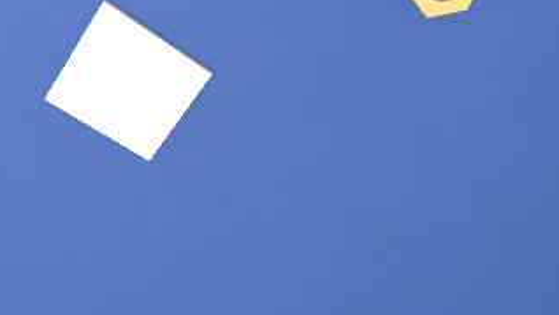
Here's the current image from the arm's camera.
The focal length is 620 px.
the tile at (127, 81) range from camera	37.3 centimeters
the spot at pixel (85, 117) distance from viewpoint	38.2 centimeters
the spot at pixel (57, 238) depth from viewpoint	42.8 centimeters
